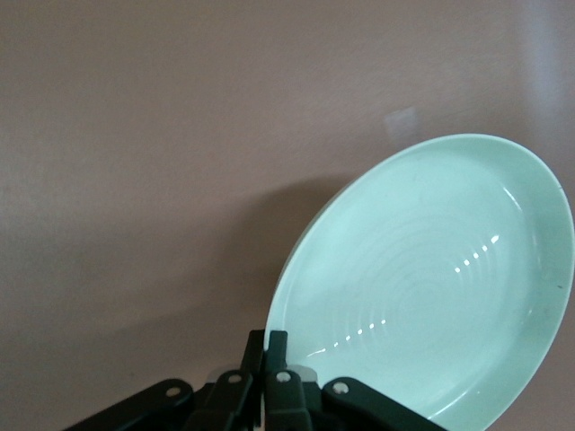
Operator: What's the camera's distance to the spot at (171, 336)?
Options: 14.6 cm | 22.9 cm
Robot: 22.9 cm
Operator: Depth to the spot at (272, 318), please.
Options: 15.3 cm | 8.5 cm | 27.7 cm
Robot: 15.3 cm
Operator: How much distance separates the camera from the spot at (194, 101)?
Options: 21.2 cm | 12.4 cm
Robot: 21.2 cm
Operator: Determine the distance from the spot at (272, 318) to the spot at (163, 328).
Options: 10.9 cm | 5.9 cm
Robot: 10.9 cm
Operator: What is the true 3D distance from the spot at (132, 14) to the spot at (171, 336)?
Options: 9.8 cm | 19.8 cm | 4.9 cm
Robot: 19.8 cm
